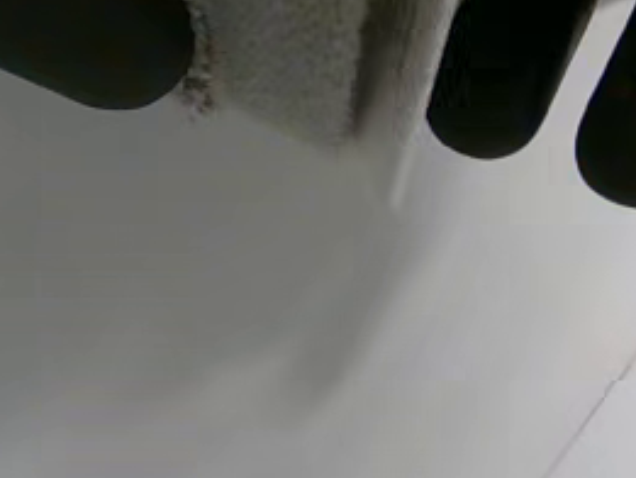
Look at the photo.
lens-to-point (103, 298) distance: 0.192 m
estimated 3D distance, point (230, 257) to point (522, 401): 0.085 m
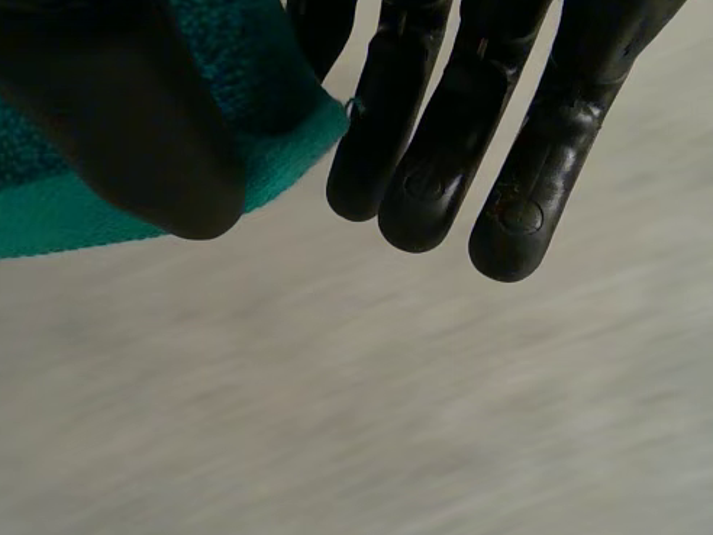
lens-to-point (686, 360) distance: 0.675 m
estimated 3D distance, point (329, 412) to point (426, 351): 0.117 m
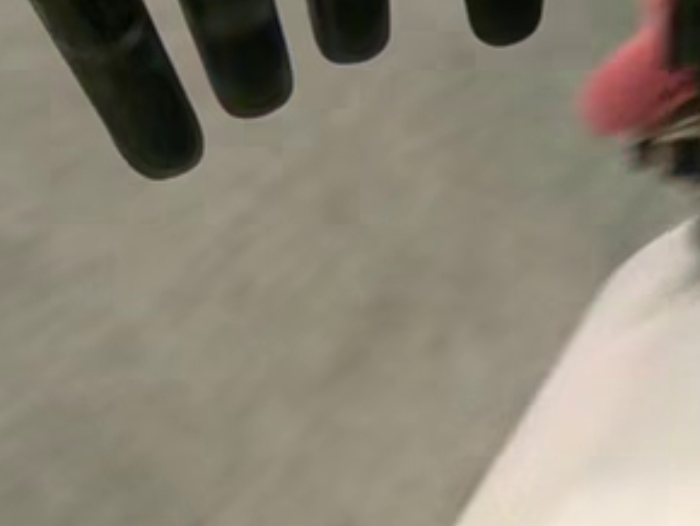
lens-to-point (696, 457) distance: 0.488 m
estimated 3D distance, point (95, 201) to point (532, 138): 0.478 m
